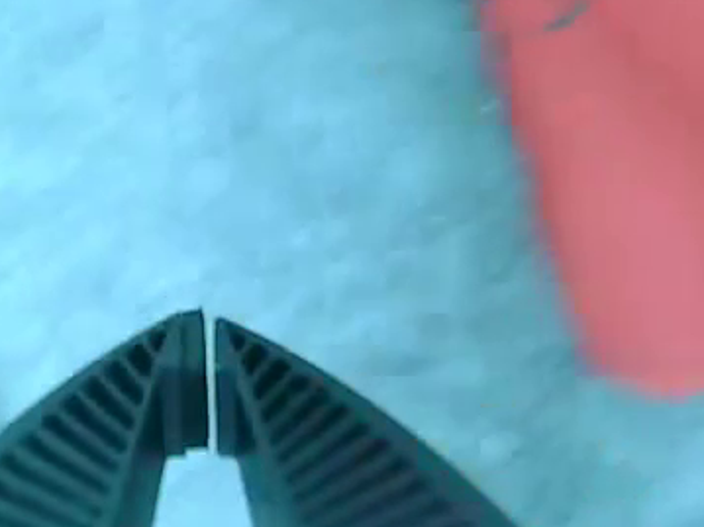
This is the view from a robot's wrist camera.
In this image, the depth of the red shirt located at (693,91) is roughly 25.2 cm.
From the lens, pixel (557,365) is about 26.6 cm away.
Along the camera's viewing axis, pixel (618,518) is 27.5 cm out.
